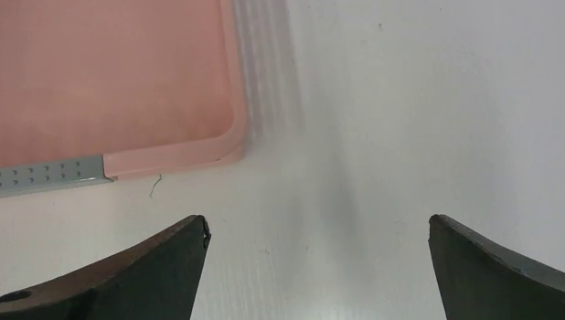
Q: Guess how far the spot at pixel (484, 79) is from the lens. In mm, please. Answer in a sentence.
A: The spot at pixel (484, 79) sits 282 mm from the camera.
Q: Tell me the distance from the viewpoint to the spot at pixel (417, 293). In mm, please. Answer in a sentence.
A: Measured from the camera, the spot at pixel (417, 293) is 249 mm away.
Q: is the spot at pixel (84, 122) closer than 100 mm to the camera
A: No.
